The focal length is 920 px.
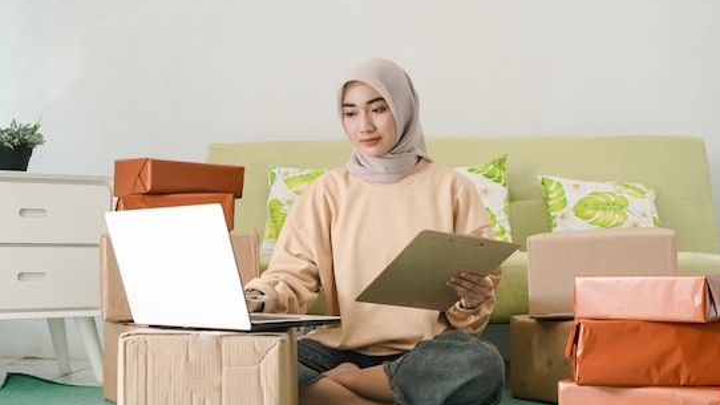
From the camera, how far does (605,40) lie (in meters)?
3.23

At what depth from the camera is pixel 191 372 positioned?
4.42 feet

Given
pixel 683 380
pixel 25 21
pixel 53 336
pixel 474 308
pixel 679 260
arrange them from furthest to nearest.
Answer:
pixel 25 21 > pixel 53 336 > pixel 679 260 > pixel 474 308 > pixel 683 380

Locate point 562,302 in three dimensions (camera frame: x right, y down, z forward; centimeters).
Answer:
(46, 23, 208)

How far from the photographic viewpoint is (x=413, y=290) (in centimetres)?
168

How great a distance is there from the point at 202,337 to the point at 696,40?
2.45m

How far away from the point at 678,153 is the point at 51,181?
6.38 feet

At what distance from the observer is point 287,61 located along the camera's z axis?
331cm

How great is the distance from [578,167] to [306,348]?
1410 mm

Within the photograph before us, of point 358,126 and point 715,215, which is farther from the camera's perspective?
point 715,215

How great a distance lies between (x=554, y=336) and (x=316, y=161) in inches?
47.9

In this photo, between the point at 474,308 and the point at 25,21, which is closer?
the point at 474,308

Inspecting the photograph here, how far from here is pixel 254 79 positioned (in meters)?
3.32

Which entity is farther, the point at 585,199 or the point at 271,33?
the point at 271,33

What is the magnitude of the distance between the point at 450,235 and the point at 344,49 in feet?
6.22

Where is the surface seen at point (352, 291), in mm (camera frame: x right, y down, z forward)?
(-15, 181, 1877)

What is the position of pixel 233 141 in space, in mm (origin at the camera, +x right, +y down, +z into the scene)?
(-455, -219, 3315)

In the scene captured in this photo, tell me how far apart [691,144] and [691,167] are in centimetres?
8

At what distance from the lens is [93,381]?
2713 millimetres

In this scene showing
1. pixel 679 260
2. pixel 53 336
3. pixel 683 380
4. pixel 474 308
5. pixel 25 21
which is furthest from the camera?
pixel 25 21

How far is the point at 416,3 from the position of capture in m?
3.28

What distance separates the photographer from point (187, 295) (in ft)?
4.40

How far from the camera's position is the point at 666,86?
126 inches
